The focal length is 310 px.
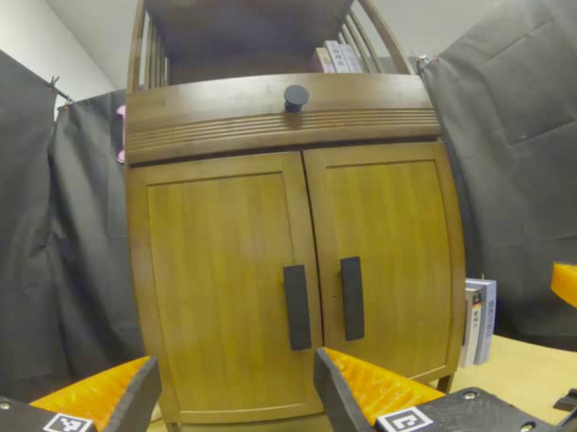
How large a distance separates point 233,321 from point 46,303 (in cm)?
105.0

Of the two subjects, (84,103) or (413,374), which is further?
(84,103)

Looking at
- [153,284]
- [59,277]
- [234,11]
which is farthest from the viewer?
[59,277]

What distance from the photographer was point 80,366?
0.988 m

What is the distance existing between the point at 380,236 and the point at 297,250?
12.8 centimetres

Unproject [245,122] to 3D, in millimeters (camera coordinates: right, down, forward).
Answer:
(-60, -159, 433)

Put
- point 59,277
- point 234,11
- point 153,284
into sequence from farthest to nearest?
point 59,277 > point 234,11 > point 153,284

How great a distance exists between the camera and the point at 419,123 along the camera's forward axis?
45.3 centimetres

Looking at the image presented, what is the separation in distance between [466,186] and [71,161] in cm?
165.0

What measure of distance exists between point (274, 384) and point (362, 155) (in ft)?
1.401

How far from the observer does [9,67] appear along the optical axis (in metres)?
0.742

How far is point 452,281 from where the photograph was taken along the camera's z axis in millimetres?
434

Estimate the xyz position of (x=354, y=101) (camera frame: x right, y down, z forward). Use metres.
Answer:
(0.115, -0.208, 0.458)

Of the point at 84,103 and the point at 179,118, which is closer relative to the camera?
the point at 179,118

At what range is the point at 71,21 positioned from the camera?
1.598m

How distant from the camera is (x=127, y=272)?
1191 mm

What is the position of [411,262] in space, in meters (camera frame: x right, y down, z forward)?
(0.191, 0.081, 0.438)

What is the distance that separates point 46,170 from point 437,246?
59.88 inches

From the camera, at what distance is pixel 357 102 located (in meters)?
0.458

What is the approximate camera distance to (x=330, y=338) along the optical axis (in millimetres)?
427

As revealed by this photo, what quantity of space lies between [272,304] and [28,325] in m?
1.042

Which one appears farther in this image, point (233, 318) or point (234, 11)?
point (234, 11)

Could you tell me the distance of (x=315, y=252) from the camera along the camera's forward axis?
444mm
